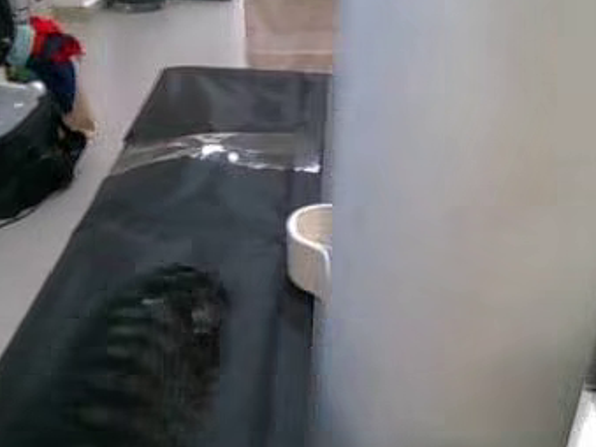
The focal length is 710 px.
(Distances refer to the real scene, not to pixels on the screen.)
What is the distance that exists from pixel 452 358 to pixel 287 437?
0.843ft

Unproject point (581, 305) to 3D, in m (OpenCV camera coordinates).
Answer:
(0.030, 0.009, 0.072)

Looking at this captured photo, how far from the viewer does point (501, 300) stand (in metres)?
0.071

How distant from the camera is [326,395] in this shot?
87 mm

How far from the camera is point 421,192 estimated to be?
0.070 meters

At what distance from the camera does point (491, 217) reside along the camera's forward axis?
68 mm

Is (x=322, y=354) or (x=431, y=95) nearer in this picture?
(x=431, y=95)

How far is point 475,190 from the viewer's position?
0.221ft

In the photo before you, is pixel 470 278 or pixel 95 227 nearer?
pixel 470 278

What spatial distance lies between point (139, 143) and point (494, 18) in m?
0.560

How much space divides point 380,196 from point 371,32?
16mm

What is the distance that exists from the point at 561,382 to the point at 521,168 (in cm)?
2.7

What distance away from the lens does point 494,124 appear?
0.065 metres

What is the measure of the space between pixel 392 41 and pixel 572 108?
18 mm

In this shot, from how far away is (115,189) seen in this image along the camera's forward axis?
0.527 m

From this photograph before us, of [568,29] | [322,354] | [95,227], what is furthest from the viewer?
[95,227]

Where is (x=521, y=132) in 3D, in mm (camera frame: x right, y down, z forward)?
(21, -8, 65)

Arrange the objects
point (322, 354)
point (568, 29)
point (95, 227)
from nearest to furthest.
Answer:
point (568, 29), point (322, 354), point (95, 227)

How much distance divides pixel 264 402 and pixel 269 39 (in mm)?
843

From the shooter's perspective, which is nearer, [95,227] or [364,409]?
[364,409]

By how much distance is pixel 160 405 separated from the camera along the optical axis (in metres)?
0.073

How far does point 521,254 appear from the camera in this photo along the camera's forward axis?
0.069m

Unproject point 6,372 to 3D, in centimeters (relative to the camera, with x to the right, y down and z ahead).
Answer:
(-14.8, 7.6, 36.1)
